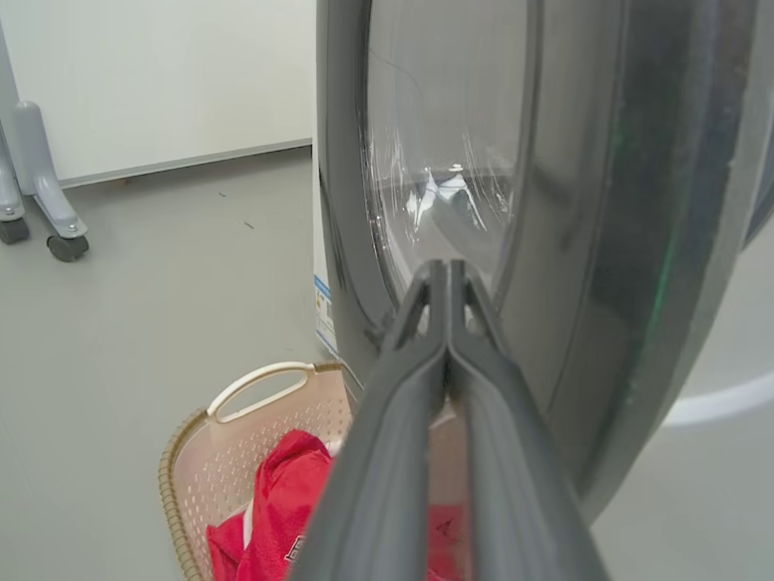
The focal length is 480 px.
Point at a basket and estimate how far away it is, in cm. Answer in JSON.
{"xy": [221, 446], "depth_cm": 43.7}
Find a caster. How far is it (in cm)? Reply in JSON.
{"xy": [66, 249], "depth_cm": 83.0}
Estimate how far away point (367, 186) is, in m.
0.430
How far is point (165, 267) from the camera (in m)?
0.864
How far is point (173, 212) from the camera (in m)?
1.051
